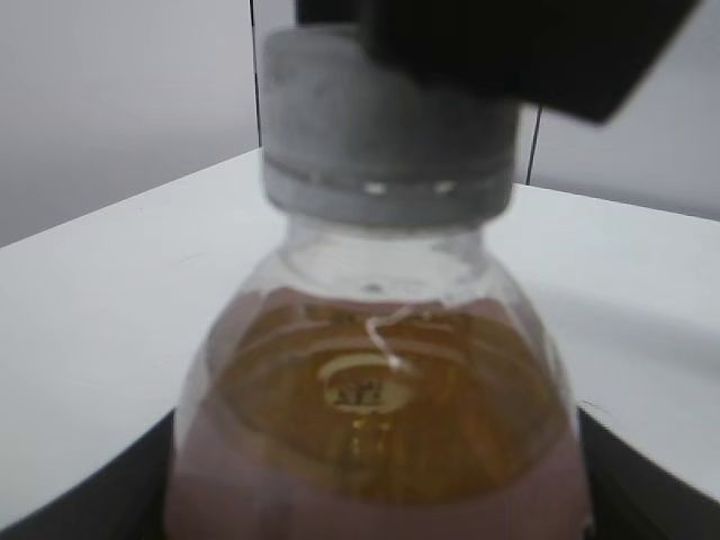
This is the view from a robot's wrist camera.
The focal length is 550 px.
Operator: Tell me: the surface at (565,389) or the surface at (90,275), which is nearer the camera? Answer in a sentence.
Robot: Of the two, the surface at (565,389) and the surface at (90,275), the one nearest the camera is the surface at (565,389).
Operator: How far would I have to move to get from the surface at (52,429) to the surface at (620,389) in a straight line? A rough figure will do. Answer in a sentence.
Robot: The actual distance between the surface at (52,429) and the surface at (620,389) is close to 31cm.
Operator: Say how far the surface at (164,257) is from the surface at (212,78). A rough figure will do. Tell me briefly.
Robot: The surface at (164,257) and the surface at (212,78) are 35cm apart.
